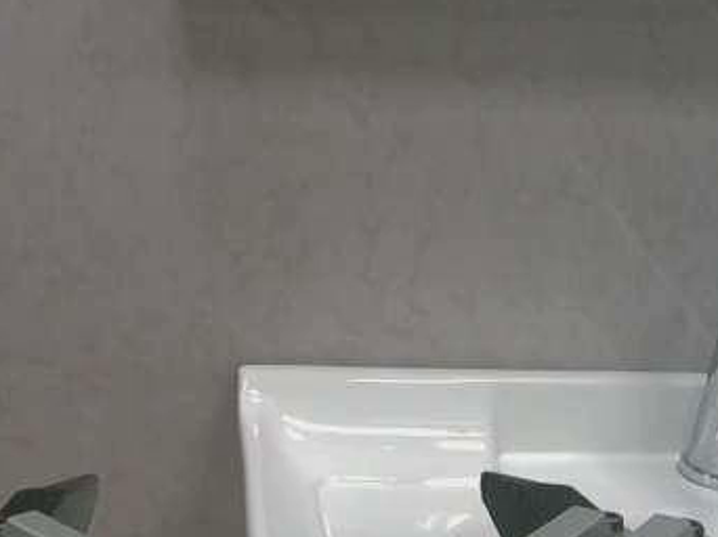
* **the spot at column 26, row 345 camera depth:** 65.0 cm
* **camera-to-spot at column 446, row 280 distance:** 70.1 cm
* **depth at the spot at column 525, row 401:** 70.7 cm
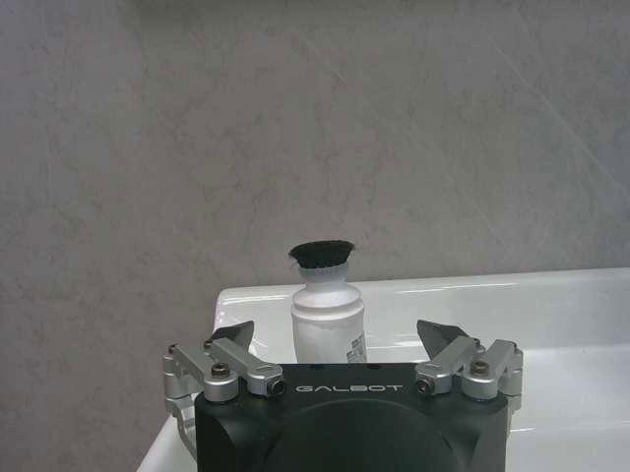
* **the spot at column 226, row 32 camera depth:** 31.6 cm
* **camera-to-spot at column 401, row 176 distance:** 34.2 cm
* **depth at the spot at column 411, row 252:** 35.8 cm
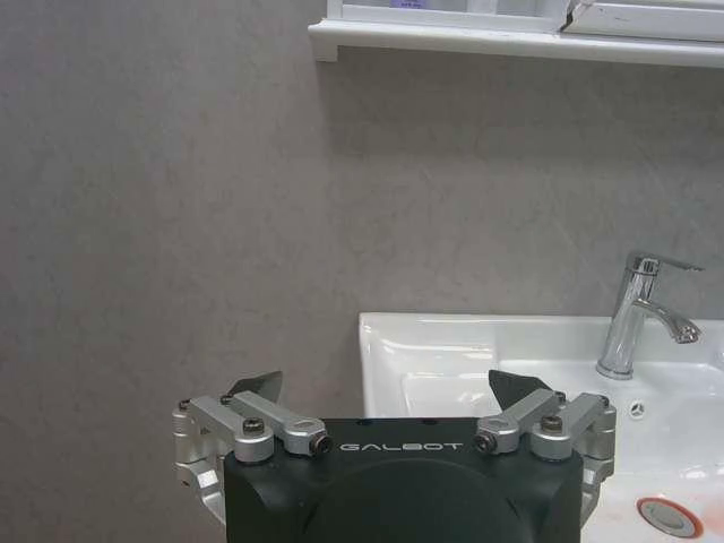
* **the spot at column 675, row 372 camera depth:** 68.6 cm
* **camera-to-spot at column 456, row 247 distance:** 67.6 cm
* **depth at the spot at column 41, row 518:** 75.8 cm
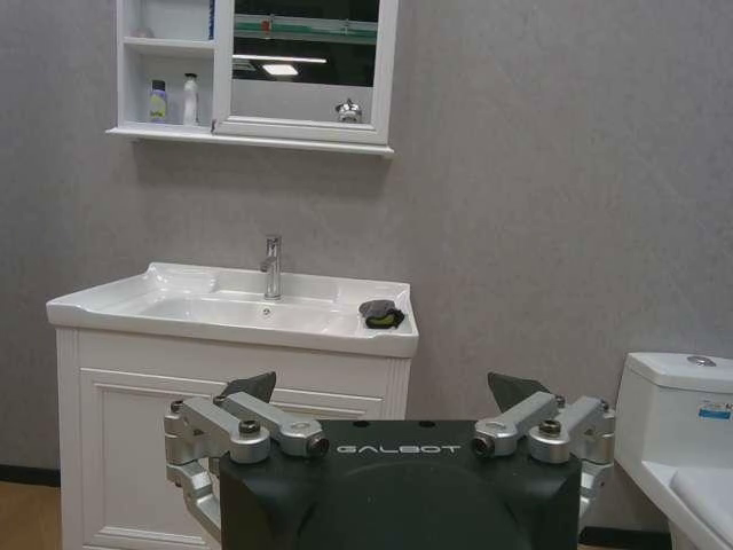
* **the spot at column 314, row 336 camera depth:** 90.0 cm
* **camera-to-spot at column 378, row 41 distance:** 113.6 cm
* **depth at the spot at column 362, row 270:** 133.9 cm
